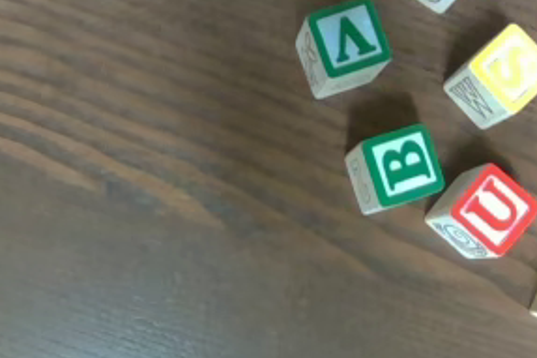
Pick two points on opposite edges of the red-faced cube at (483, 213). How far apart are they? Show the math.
Actual size ≈ 3.6 cm
Endpoints: (450, 185), (515, 239)
Size in pixels = √((515 − 450)² + (239 − 185)²) = 85 px
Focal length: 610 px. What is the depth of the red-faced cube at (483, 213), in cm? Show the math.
Distance from the camera = focal length × actual size / size in pixels = 610 × 3.6 / 85 = 25.8 cm
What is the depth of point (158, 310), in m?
0.28
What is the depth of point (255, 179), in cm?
28.6
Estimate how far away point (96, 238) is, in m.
0.28
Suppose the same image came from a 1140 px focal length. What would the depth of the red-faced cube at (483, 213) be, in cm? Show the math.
Distance from the camera = focal length × actual size / size in pixels = 1140 × 3.6 / 85 = 48.3 cm
